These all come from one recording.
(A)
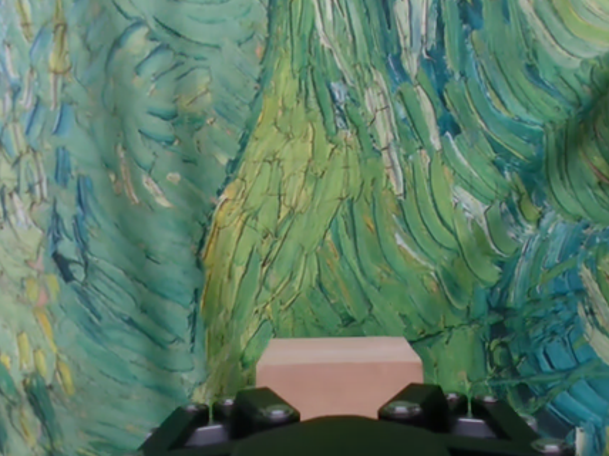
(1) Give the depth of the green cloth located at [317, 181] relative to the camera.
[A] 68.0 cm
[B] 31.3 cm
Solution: [B] 31.3 cm
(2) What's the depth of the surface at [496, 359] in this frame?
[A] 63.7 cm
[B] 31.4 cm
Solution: [B] 31.4 cm
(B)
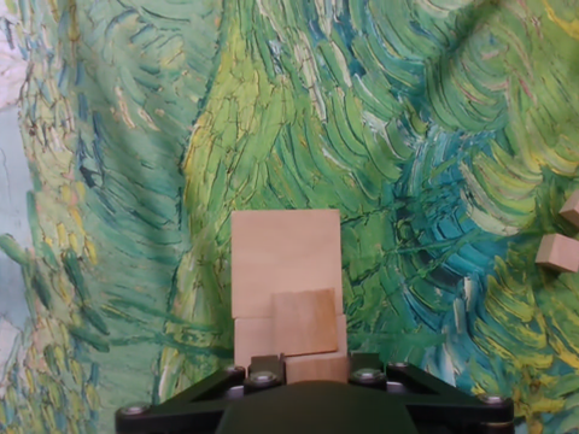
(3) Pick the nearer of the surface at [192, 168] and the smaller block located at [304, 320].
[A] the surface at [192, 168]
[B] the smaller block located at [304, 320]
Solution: [B] the smaller block located at [304, 320]
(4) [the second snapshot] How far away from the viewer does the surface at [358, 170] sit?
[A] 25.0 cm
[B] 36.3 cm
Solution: [B] 36.3 cm
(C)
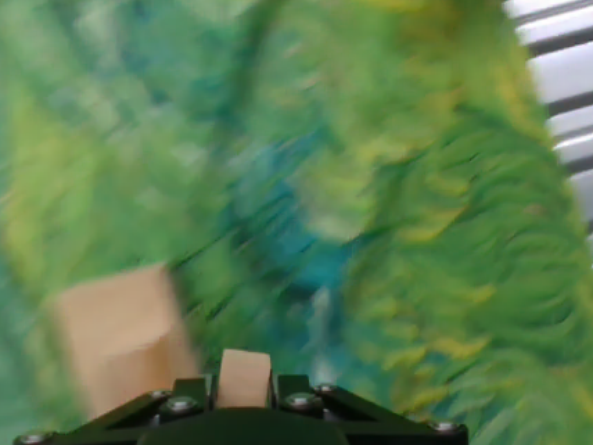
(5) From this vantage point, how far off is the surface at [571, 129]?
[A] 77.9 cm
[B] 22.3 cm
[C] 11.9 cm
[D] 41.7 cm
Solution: [D] 41.7 cm
